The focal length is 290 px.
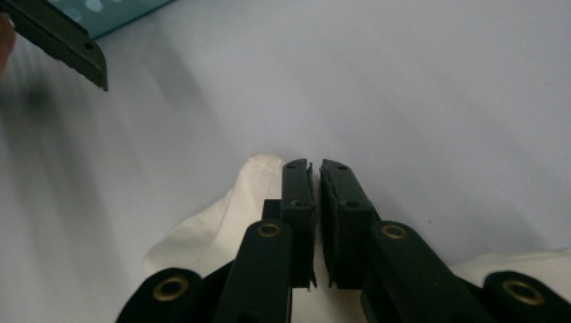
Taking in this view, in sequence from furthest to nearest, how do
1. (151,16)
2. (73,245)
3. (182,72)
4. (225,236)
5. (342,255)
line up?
(151,16) → (182,72) → (73,245) → (225,236) → (342,255)

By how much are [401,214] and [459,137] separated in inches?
2.08

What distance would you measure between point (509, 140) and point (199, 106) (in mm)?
171

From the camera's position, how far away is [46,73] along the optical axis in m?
0.205

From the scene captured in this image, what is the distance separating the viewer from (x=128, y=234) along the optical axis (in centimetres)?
15.4

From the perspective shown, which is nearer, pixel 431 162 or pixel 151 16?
pixel 431 162

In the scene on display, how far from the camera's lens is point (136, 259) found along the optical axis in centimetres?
14.9

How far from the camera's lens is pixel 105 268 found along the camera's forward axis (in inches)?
5.86

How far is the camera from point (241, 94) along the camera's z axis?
178 mm

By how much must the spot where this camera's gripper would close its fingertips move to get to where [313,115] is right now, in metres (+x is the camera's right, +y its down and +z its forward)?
(0.007, -0.033, 0.055)

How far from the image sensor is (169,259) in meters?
0.131

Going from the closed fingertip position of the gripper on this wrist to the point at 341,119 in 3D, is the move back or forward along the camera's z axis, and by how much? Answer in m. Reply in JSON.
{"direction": "forward", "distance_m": 0.052}

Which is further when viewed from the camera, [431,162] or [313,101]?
[313,101]

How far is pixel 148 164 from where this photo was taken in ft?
0.552

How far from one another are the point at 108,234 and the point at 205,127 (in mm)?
78

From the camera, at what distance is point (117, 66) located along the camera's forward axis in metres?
0.200

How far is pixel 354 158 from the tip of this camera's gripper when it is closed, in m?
0.052

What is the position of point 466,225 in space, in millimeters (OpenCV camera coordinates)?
(85, 30, 136)

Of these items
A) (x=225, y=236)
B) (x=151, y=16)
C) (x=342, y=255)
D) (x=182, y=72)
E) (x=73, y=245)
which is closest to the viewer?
(x=342, y=255)

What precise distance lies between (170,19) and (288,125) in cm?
12.5

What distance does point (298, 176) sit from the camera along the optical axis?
0.095 metres

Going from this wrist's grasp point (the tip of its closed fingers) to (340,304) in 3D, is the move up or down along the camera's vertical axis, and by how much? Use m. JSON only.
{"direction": "down", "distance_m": 0.045}

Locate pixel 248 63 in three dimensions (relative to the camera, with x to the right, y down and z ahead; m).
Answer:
(-0.023, -0.062, 0.187)

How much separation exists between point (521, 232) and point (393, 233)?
4.06 inches

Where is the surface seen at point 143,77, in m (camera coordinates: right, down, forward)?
(-0.094, -0.056, 0.193)

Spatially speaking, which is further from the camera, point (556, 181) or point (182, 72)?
point (182, 72)

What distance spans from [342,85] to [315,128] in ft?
0.106
